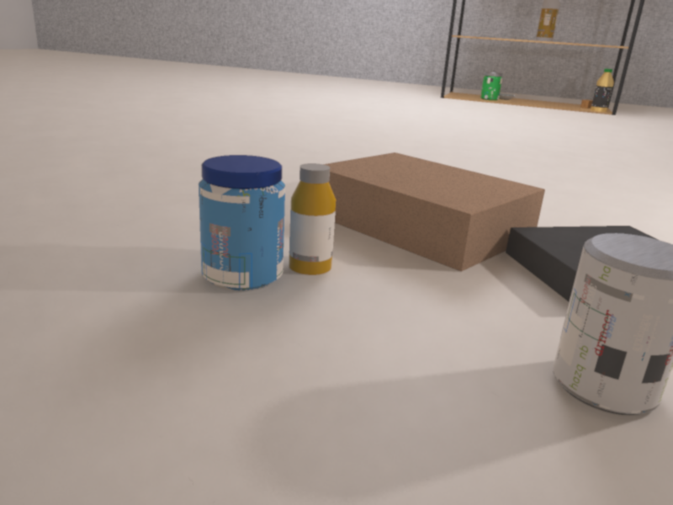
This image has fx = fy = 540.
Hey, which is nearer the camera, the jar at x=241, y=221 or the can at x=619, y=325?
the can

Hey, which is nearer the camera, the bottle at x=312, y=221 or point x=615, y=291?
point x=615, y=291

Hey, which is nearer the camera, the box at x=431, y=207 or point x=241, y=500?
point x=241, y=500

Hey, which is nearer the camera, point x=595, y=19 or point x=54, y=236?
point x=54, y=236

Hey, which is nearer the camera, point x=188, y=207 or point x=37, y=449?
point x=37, y=449

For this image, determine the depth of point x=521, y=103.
2.19 m

